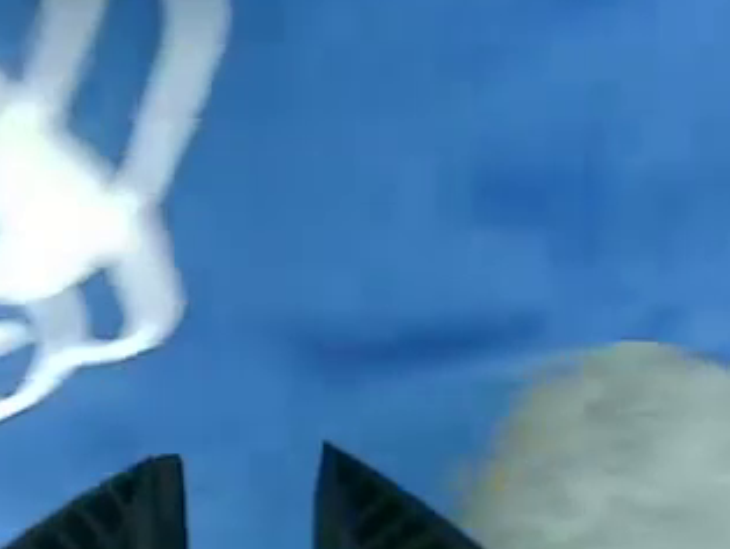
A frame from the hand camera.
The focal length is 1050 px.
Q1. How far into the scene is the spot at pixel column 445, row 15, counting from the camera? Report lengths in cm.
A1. 17.5 centimeters

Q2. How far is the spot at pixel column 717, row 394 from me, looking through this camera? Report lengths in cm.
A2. 20.1 centimeters

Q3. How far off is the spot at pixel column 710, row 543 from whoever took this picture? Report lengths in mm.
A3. 211 millimeters

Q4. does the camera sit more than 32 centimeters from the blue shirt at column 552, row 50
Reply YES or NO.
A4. NO

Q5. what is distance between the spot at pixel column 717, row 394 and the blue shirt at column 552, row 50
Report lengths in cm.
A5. 7.1 centimeters

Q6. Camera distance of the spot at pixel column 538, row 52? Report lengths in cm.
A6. 17.8 centimeters

